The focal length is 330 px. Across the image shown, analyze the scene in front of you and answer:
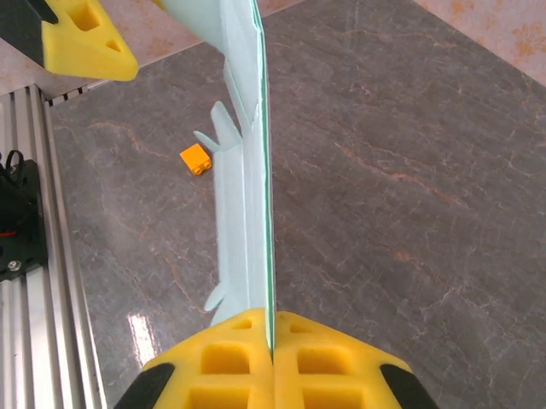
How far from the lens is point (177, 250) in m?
0.427

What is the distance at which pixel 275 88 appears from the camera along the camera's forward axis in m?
0.560

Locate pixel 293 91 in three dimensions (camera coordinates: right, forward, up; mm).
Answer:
(27, 550, 182)

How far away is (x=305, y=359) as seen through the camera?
0.071 metres

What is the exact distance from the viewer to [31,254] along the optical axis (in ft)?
1.438

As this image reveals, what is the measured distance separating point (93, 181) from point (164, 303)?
0.238 metres

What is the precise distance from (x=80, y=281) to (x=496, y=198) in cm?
53.2

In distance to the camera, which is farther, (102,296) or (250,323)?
(102,296)

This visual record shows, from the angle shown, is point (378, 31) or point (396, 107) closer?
point (396, 107)

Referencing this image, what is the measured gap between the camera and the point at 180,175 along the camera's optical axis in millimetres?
488

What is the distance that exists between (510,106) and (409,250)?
0.283m

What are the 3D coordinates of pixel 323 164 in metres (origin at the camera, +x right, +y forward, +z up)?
(0.066, 0.467, 0.052)

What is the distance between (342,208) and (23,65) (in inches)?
25.60

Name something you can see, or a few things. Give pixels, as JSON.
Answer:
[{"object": "sheet", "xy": [248, 214]}]

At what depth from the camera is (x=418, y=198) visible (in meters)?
0.423

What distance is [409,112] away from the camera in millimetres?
496

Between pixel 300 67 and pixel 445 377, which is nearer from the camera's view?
pixel 445 377

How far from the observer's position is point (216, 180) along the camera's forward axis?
1.559 feet
